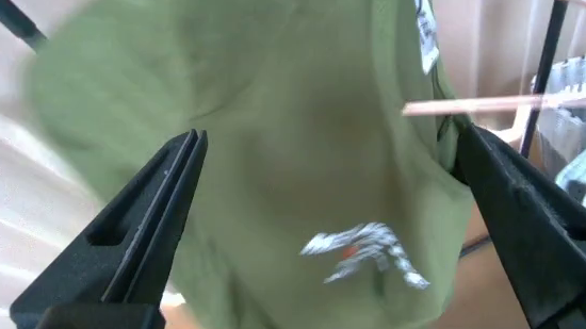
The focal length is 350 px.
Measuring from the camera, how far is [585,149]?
2.176 feet

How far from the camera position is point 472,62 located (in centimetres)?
93.1

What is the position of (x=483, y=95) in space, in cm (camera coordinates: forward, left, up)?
(104.2, -57.9, 21.2)

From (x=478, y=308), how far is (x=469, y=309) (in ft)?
0.085

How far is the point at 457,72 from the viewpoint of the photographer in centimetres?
94.5

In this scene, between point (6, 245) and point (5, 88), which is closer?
point (5, 88)

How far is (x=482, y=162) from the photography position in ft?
0.465

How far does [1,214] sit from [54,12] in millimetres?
539

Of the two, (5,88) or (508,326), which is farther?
(508,326)

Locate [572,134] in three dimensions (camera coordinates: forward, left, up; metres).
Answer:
(0.717, -0.592, 0.063)

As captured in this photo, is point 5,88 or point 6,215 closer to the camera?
point 5,88

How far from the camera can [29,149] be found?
0.737m

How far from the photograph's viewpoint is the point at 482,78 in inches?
38.91

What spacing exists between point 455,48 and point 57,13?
2.822 feet

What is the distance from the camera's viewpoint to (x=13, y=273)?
1.002m

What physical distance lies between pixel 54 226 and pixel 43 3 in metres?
0.589

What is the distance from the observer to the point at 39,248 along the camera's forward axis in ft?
3.163

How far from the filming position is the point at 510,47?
0.938m

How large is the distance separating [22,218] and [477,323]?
3.944 ft

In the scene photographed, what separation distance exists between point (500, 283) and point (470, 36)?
692 mm

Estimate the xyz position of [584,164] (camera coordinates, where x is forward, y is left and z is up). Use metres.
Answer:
(0.662, -0.569, 0.000)
